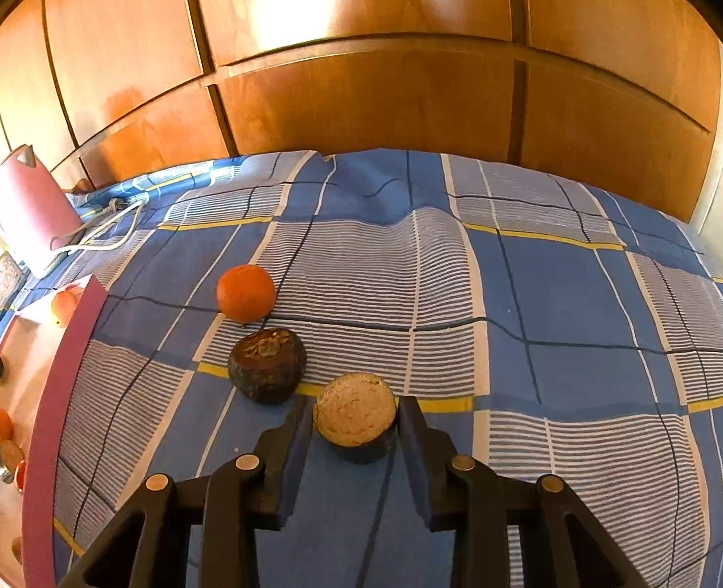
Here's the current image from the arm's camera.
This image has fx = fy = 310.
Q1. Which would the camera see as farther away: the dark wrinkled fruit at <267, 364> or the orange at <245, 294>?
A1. The orange.

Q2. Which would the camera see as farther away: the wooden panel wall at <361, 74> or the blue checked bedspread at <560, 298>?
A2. The wooden panel wall.

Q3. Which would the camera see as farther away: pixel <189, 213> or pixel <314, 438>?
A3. Pixel <189, 213>.

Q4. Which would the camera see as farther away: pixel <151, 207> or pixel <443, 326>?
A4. Pixel <151, 207>.

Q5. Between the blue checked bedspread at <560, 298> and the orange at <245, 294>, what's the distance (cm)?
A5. 20.9 centimetres.

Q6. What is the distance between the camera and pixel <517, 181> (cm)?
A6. 28.1 centimetres.

